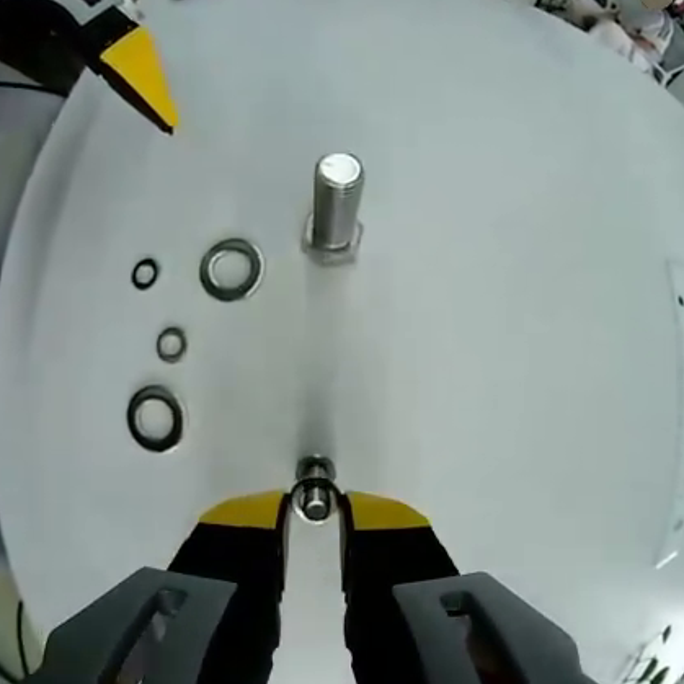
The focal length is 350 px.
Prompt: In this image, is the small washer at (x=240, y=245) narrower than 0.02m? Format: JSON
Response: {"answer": false}

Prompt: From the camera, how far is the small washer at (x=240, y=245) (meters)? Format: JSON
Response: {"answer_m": 0.181}

